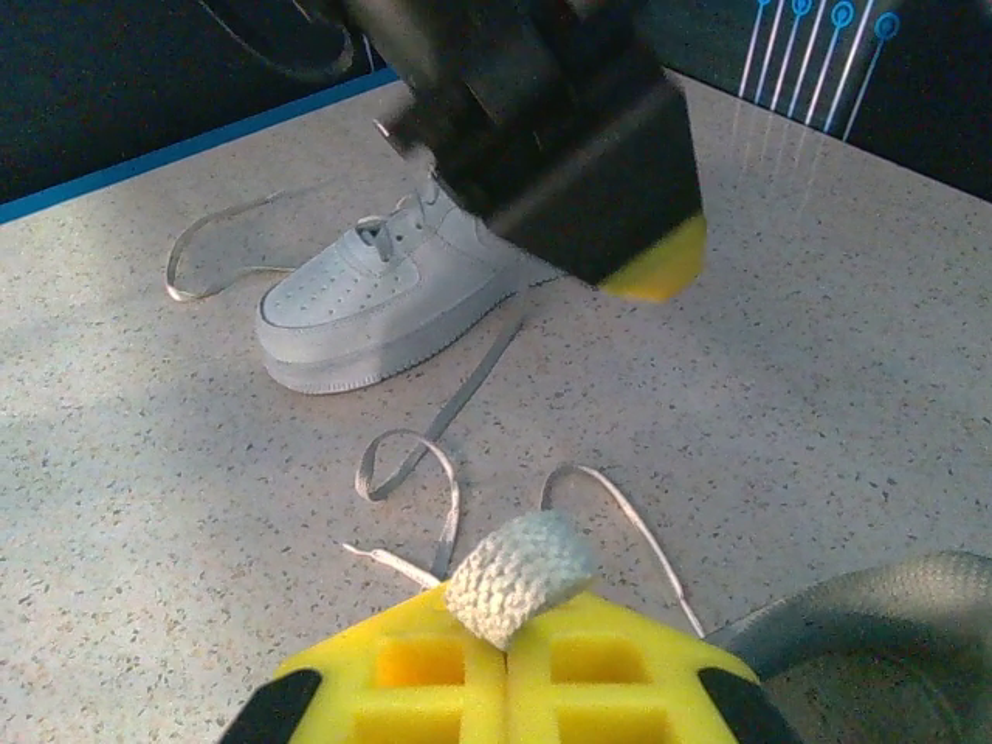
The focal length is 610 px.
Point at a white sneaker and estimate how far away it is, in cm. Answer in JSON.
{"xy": [408, 279], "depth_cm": 34.1}
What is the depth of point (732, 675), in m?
0.06
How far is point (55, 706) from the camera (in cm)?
26.1
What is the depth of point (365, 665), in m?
0.07
